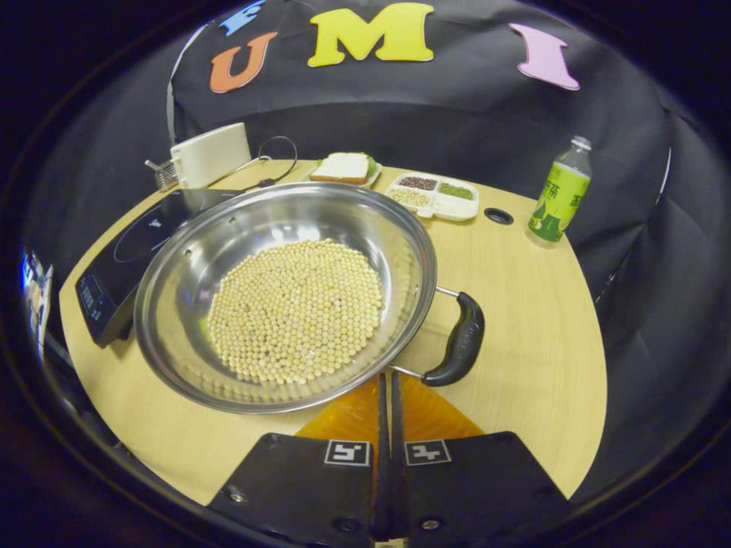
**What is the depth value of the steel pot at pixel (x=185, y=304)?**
approx. 20 centimeters

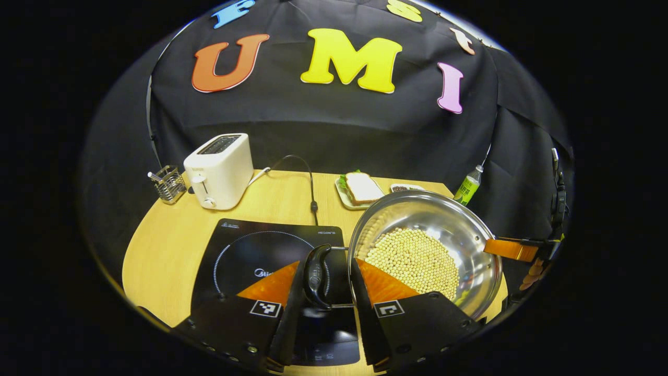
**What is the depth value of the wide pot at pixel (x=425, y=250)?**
approx. 21 centimeters

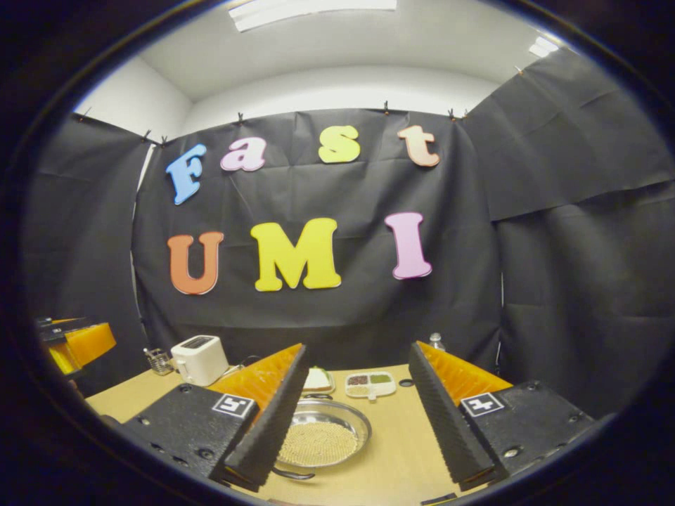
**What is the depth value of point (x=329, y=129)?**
approx. 105 centimeters

